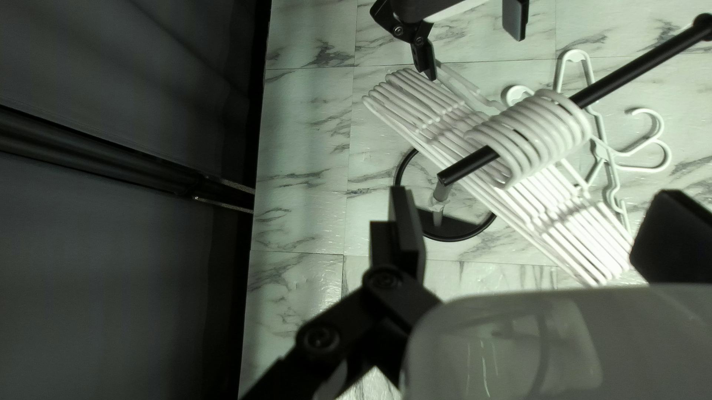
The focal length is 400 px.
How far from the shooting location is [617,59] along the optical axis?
0.585m

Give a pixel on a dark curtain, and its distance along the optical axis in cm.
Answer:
(134, 259), 56.7 cm

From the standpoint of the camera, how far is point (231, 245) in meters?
0.820

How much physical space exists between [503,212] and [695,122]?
0.410 m

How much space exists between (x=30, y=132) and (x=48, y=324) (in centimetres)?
20.6

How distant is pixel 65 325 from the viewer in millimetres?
465

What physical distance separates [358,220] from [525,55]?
0.353 m

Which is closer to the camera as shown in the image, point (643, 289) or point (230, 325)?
point (643, 289)

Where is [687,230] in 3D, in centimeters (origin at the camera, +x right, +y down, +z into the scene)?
(10.2, 0.6, 12.6)

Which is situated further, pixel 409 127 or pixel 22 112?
pixel 22 112

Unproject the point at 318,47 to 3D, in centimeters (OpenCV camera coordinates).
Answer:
(-6.4, -27.2, 68.0)

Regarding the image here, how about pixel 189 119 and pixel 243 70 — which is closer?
pixel 189 119

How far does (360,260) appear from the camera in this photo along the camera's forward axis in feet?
2.037

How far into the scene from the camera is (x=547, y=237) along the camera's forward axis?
1.132 ft

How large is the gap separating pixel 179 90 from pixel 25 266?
336mm

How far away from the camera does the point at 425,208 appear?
2.007 feet

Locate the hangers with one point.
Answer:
[506, 139]

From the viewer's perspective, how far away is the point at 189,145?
0.666 metres

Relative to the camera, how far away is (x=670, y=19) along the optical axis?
57.8cm
